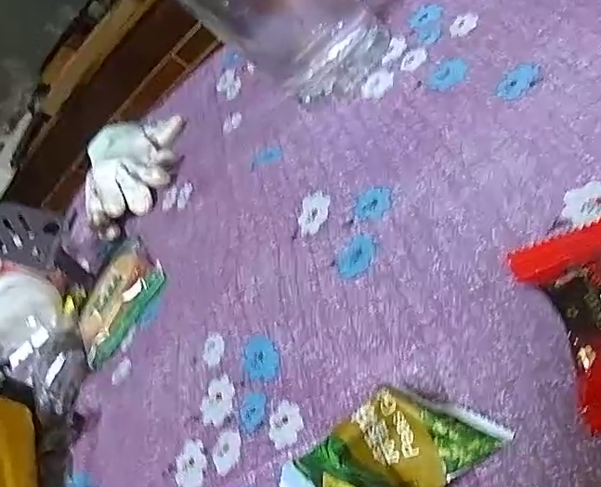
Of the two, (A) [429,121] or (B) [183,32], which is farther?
(B) [183,32]

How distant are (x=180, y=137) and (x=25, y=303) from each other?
211 mm

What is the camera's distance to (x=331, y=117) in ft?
1.117

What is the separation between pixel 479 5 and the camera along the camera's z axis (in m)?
0.292

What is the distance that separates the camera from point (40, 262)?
45.1cm

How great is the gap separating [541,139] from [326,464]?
0.474ft

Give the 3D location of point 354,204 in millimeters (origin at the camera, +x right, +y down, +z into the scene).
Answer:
(25, -19, 269)

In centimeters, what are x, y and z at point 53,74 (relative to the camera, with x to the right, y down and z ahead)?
(-63.6, -45.9, 134.0)

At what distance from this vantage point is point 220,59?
54.1cm

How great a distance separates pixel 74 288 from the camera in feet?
1.795

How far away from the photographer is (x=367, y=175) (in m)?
0.275

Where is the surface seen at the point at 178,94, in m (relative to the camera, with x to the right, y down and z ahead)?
(-0.128, -0.159, 0.577)

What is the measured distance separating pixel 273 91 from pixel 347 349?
0.264 m

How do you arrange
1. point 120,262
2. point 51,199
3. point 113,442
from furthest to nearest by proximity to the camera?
point 51,199 → point 120,262 → point 113,442

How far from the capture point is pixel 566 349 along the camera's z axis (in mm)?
150

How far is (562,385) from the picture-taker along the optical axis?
0.144 metres

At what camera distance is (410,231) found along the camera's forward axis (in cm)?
23.0

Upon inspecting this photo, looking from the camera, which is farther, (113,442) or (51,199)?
(51,199)

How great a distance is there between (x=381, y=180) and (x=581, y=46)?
111mm

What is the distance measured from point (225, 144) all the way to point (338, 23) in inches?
5.73

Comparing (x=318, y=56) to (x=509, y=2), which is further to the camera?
(x=318, y=56)

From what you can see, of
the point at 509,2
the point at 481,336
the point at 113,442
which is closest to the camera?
the point at 481,336

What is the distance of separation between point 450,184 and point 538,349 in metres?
0.090
